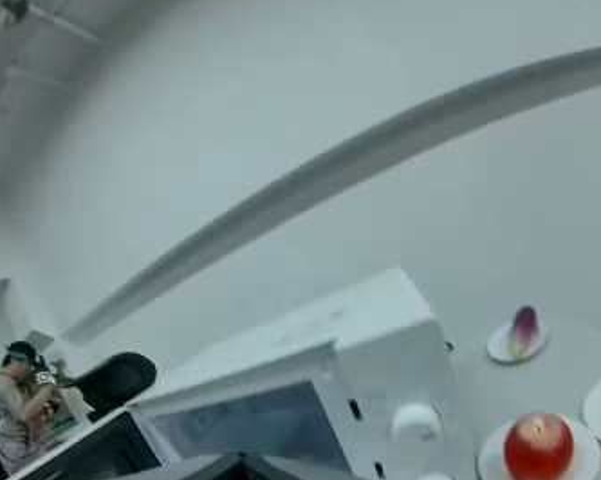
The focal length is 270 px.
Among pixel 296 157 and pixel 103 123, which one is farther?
pixel 103 123

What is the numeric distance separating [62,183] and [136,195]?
0.773 m

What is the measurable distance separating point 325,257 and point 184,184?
80.1cm

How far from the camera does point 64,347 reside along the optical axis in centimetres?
158.4

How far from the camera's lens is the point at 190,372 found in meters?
0.352

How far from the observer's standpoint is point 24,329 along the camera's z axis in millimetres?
1462

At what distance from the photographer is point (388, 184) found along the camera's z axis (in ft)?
4.329

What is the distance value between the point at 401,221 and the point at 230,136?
89.0 cm

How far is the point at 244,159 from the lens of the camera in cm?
129.6

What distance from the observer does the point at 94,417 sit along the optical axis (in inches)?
24.25

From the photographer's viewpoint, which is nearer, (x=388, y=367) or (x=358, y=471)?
(x=388, y=367)

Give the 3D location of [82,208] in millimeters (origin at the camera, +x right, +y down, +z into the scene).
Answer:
(-1418, -298, 1520)

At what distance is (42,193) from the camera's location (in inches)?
63.74

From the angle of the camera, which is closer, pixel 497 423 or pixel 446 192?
pixel 497 423

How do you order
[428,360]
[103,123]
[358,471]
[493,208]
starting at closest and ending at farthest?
[428,360] → [358,471] → [493,208] → [103,123]

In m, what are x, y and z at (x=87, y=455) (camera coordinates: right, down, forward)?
(-0.276, 0.265, 0.211)

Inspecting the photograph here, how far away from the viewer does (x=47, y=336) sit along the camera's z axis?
5.007ft

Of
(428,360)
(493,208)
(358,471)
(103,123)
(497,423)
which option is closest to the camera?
(428,360)

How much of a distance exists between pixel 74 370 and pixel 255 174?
2064 millimetres

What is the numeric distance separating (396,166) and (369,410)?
4.216 ft

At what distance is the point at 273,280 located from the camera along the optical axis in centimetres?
140.7

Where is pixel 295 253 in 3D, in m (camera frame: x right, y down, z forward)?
(-0.026, 0.066, 1.388)

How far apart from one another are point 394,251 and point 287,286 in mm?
545
